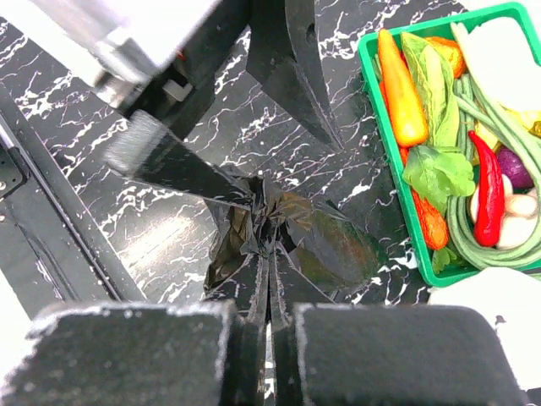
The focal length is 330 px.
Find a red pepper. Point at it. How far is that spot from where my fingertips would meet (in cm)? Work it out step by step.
Where the fingertips would meet: pixel (269, 249), depth ≈ 14.9 cm
Red pepper: pixel (487, 230), depth ≈ 42.9 cm
Ahead = object depth - fingertip depth = 42.9 - 14.9 = 28.0 cm
Right of the fingertips ≈ 28.1 cm
Down from the fingertips ≈ 1.2 cm
Distance = sqrt(ahead^2 + right^2 + down^2) = sqrt(28.0^2 + 28.1^2 + 1.2^2) = 39.7 cm
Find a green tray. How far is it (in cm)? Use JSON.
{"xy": [438, 27], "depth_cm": 48.3}
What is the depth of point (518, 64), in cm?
44.4
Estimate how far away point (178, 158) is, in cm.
11.9
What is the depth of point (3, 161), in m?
0.552
